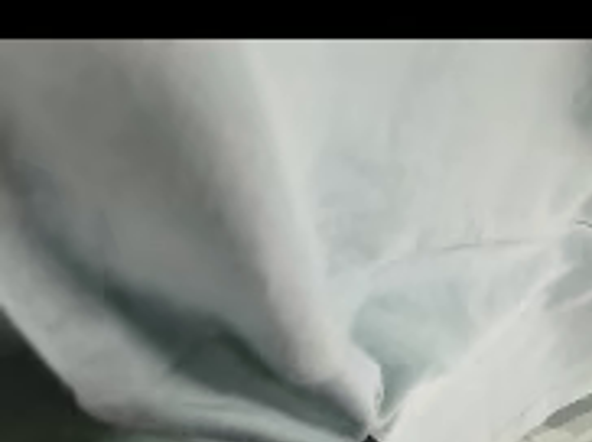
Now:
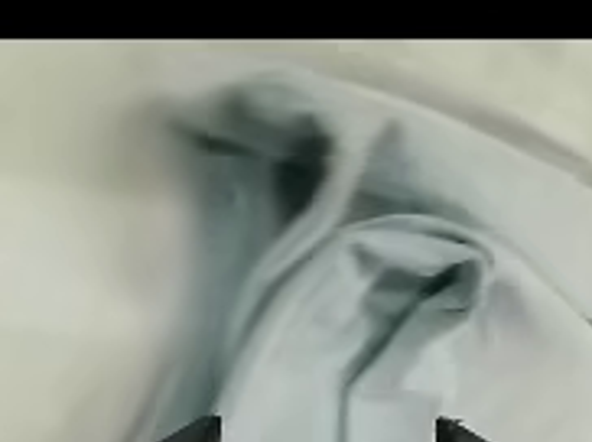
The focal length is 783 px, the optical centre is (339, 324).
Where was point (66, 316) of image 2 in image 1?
out of view
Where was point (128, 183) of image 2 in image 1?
out of view
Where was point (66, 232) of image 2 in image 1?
out of view
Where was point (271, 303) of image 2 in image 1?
out of view
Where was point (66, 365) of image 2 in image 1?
out of view
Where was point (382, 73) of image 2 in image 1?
out of view
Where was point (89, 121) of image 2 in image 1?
out of view
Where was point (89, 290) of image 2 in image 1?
out of view
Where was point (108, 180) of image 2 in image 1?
out of view
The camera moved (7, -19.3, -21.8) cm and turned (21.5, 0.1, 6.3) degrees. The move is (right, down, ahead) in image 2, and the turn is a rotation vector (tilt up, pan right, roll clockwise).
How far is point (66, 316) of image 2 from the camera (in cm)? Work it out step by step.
Same point in image 1: out of view, so can't triangulate
Estimated depth ≈ 20.6 cm
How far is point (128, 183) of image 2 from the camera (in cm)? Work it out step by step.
Same point in image 1: out of view, so can't triangulate
Estimated depth ≈ 20.3 cm
